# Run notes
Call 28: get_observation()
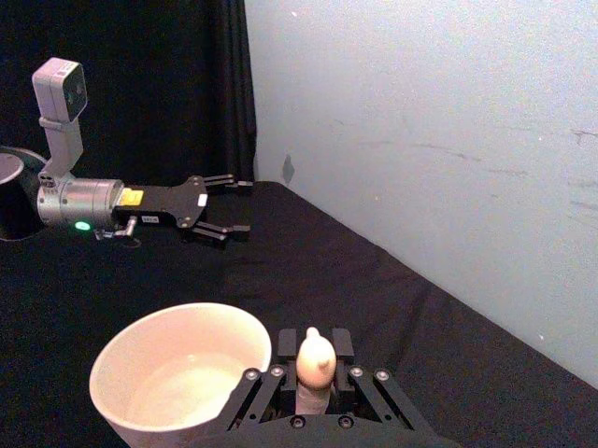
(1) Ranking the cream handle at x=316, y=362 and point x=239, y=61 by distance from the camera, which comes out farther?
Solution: Point x=239, y=61.
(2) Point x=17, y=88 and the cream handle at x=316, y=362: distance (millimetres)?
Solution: 934 mm.
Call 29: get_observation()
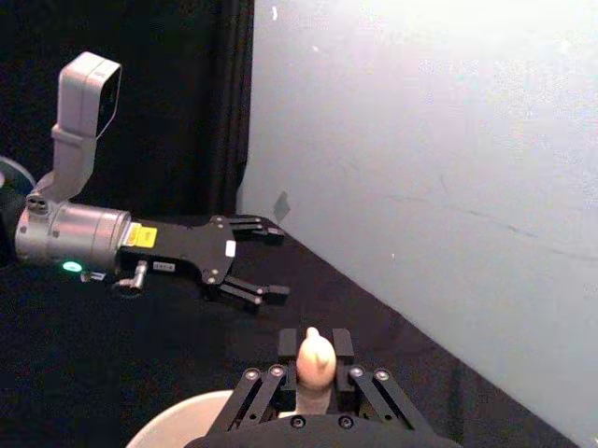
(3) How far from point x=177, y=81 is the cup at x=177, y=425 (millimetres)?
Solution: 779 mm.
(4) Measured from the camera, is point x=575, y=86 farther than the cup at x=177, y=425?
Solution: Yes.
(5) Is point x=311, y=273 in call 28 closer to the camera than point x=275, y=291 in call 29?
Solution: No.
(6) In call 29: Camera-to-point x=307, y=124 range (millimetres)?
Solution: 718 mm.
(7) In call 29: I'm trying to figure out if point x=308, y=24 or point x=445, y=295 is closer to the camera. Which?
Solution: Point x=445, y=295.
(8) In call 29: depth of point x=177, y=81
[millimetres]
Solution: 836 mm.
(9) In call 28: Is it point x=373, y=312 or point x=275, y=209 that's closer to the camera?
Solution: Point x=373, y=312.
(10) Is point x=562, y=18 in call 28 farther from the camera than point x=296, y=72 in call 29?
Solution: No.
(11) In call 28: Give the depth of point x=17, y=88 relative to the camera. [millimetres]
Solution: 770 mm.
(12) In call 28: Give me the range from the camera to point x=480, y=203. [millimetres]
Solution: 418 mm.
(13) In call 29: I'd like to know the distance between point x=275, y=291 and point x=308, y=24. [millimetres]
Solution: 584 mm.
